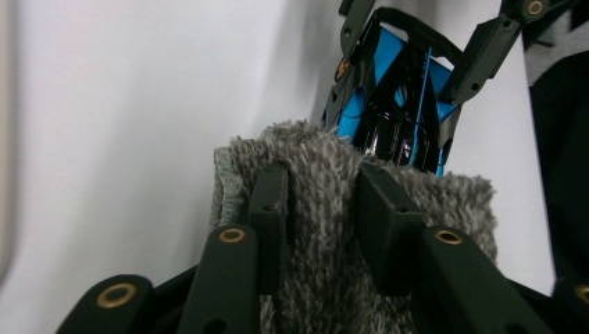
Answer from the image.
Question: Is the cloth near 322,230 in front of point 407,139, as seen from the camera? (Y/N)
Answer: Y

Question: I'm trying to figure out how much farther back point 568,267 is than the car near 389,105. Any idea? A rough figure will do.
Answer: about 0.10 m

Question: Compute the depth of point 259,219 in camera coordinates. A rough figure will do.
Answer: about 0.07 m

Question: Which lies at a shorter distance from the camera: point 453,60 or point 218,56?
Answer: point 453,60

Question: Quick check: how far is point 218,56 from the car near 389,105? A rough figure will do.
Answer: about 0.10 m

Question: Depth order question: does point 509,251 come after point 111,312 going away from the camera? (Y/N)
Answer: Y

